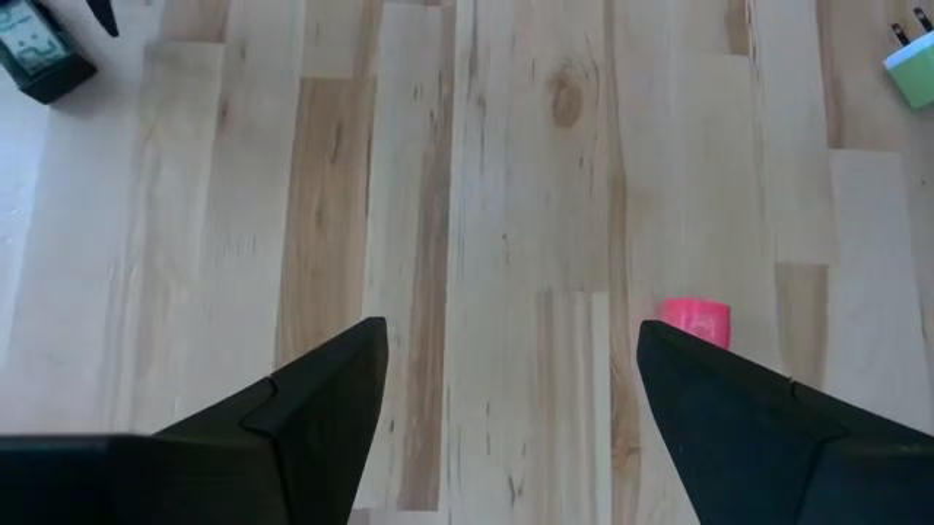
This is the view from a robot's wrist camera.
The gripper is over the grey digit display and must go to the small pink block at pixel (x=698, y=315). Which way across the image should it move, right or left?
right
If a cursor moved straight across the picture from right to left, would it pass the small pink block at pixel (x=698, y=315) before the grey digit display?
yes
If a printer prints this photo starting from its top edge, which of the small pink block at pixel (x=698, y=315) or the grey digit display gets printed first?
the grey digit display
